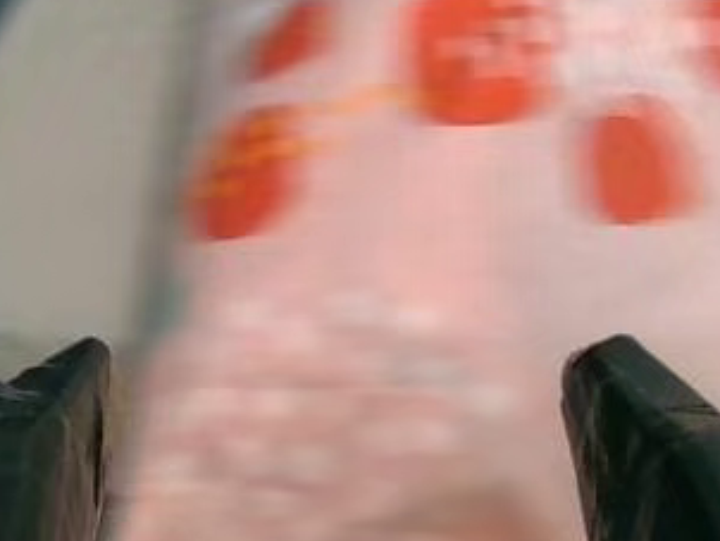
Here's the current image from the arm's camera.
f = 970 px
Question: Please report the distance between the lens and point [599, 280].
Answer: 36.5 centimetres.

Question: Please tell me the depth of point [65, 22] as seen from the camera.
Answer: 78.5 centimetres.

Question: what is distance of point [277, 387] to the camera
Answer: 37.8 centimetres.

